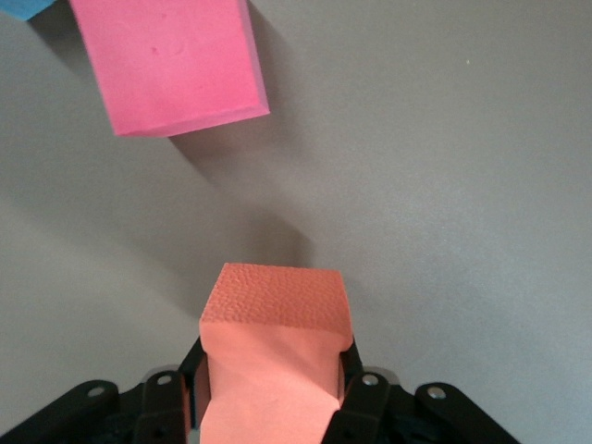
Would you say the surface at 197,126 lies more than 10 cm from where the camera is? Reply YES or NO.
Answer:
YES
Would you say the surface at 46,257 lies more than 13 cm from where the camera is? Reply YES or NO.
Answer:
YES
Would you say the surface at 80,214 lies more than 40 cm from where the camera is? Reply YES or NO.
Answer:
NO
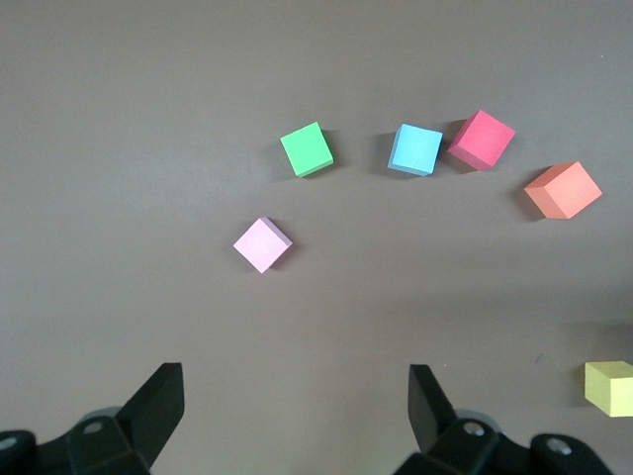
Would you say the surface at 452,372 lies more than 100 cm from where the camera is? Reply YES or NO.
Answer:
NO
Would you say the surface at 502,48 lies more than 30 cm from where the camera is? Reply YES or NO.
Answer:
YES
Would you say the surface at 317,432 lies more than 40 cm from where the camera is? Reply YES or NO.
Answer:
YES
